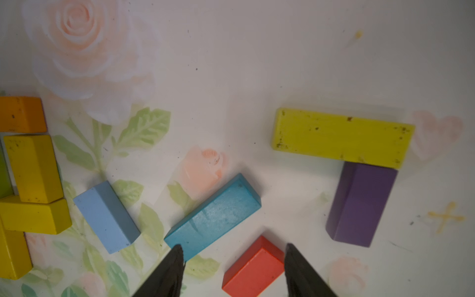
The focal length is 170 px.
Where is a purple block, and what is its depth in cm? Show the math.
Location: (360, 203)
Endpoints: (348, 243), (371, 165)
Span in the image = √((371 - 348)² + (243 - 165)²) = 81 px
Actual span ≈ 6.1 cm
Depth = focal length · actual span / span in the image = 170 · 6.1 / 81 = 12.8 cm
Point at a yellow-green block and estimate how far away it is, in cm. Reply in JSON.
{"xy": [342, 137], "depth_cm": 11.7}
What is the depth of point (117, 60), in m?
0.137
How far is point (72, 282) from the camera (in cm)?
19.8
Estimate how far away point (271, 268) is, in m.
0.147
